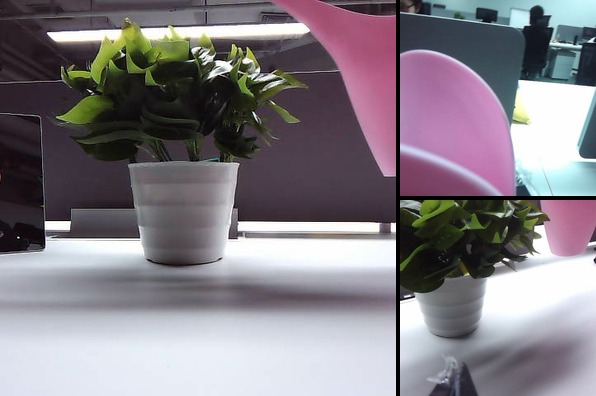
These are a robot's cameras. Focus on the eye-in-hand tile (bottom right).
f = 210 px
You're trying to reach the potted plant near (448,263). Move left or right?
Left

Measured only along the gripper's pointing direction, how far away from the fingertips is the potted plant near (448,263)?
~0.199 m

